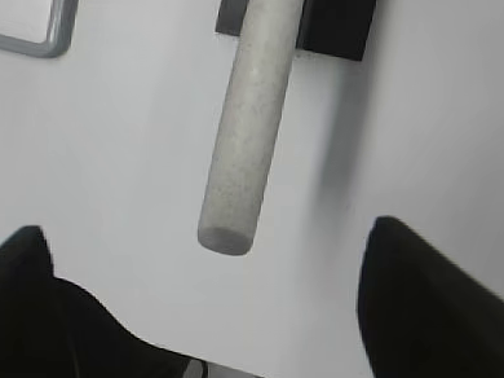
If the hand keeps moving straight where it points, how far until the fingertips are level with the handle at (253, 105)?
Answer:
roughly 8.4 cm
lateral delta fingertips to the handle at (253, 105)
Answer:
right 1.6 cm
